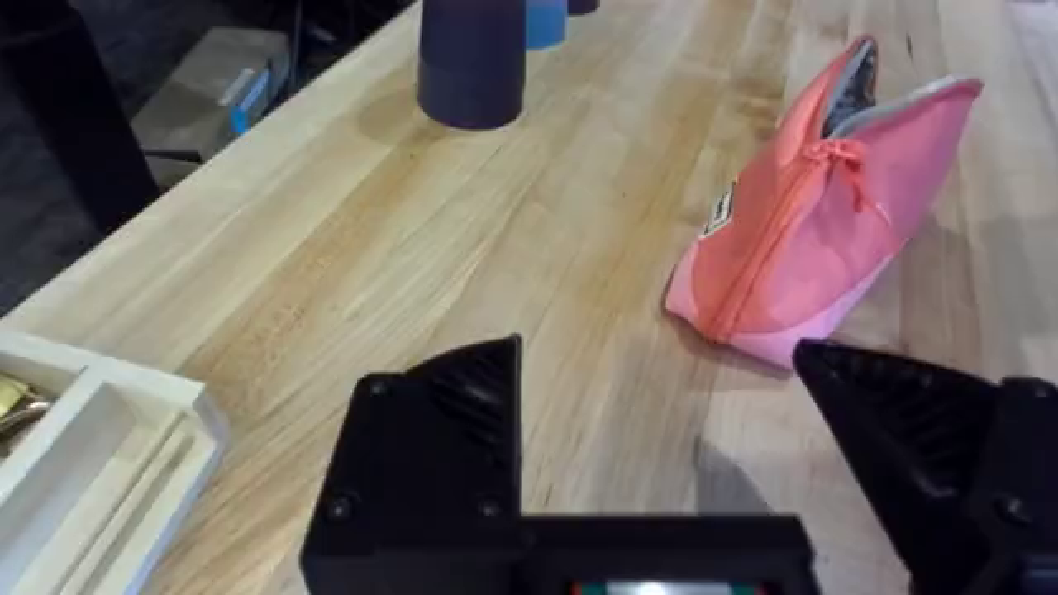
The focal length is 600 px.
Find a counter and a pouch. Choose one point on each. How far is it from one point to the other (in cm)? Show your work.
Counter: pixel (414, 281), depth ≈ 31.8 cm
Pouch: pixel (827, 209), depth ≈ 26.6 cm
Difference in the image plane ≈ 19.5 cm
Depth difference = 31.8 - 26.6 = 5.2 cm
Straight-line distance = sqrt(difference in the image plane^2 + depth difference^2) = sqrt(19.5^2 + 5.2^2) = 20.2 cm
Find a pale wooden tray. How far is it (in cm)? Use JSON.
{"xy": [98, 438], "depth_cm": 22.1}
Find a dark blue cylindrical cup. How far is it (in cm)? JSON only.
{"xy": [471, 58], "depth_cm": 37.7}
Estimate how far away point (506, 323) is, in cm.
30.8
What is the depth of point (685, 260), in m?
0.325
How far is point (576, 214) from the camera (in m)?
0.368
